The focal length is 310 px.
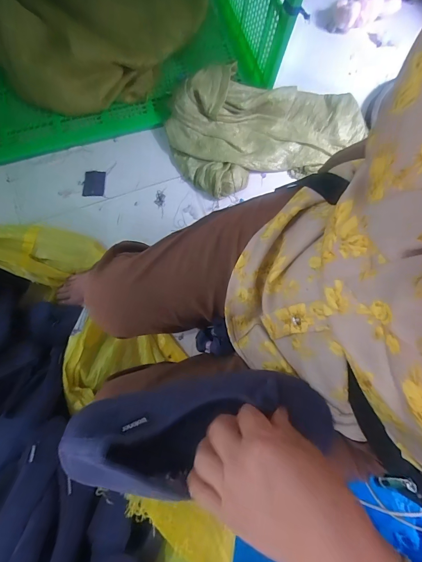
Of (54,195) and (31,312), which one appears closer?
(31,312)

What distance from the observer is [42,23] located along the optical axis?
2.396 feet

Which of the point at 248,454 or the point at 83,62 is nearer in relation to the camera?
the point at 248,454

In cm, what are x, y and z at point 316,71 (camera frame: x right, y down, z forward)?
(34.8, -69.9, 99.2)

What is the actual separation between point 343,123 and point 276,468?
1008mm

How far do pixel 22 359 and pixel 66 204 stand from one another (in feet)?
1.51

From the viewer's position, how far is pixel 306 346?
31.9cm

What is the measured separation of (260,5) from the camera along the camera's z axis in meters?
0.81

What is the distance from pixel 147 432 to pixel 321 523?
14.5 centimetres

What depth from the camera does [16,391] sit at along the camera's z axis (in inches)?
23.70

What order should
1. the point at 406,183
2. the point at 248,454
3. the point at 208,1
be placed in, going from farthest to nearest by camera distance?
the point at 208,1 > the point at 248,454 > the point at 406,183

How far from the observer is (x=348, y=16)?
39.27 inches

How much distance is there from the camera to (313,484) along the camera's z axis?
0.22 metres

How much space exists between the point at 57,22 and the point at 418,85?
3.088 ft

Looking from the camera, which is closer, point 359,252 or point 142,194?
point 359,252

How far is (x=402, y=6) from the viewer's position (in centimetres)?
102.3

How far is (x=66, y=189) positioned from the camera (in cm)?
88.1

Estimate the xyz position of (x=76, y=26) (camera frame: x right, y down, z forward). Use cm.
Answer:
(-35.5, -67.3, 75.9)

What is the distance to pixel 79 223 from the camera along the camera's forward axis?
2.808ft

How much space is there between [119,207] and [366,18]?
1.05 m

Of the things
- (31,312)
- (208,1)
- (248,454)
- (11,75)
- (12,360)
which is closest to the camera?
(248,454)

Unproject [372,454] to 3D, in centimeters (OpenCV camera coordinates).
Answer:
(17.5, 18.7, 35.4)

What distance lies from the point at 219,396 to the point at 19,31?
977 mm
